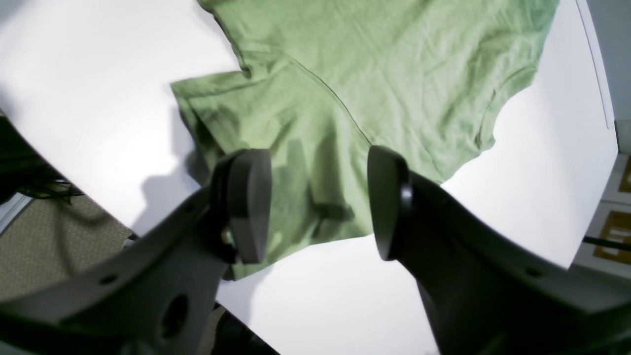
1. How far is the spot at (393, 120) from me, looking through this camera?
Around 280 mm
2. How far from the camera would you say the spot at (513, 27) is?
Around 353 mm
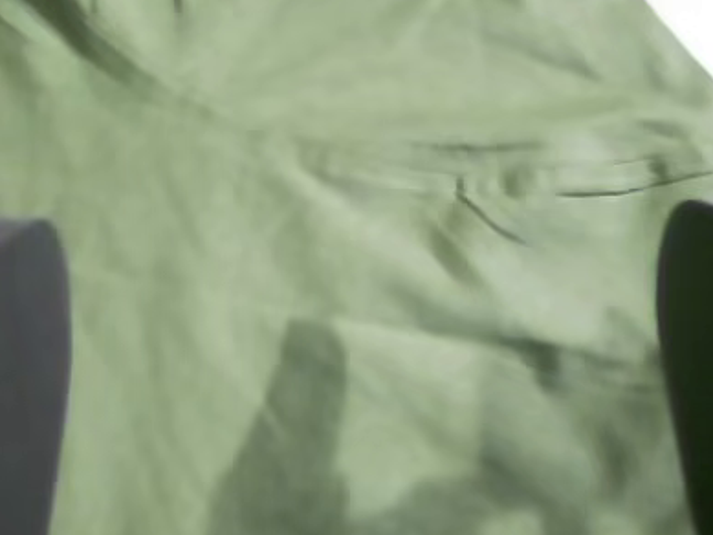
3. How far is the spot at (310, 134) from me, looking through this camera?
Around 319 mm
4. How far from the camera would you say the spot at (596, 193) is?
Around 313 mm
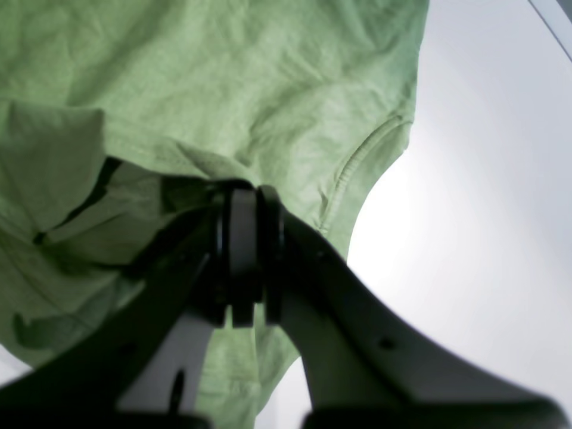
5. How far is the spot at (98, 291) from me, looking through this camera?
Around 133 mm
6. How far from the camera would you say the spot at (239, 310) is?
Around 96 mm
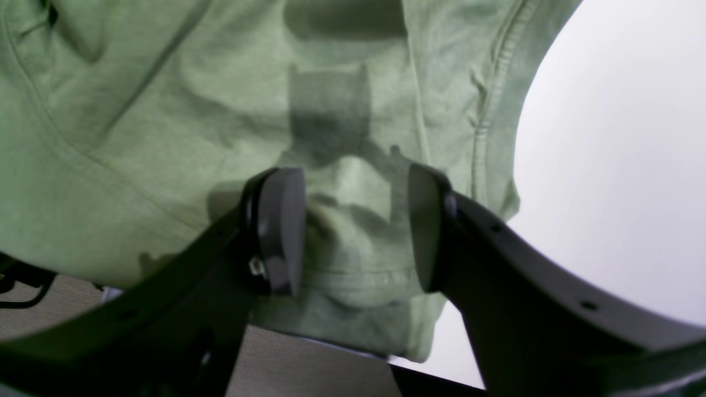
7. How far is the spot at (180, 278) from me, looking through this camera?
Around 65 mm
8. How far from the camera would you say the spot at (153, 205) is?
Around 143 mm
